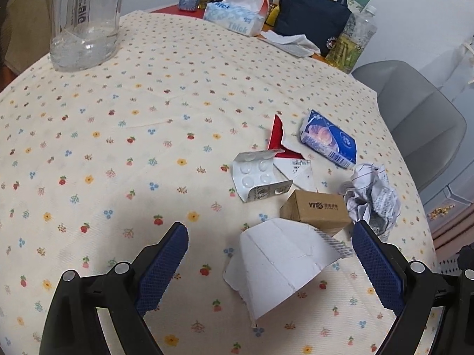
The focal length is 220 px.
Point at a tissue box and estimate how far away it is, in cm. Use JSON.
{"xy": [320, 135], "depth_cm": 24.0}
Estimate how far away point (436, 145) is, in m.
0.51
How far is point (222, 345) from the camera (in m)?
0.09
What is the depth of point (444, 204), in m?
0.85
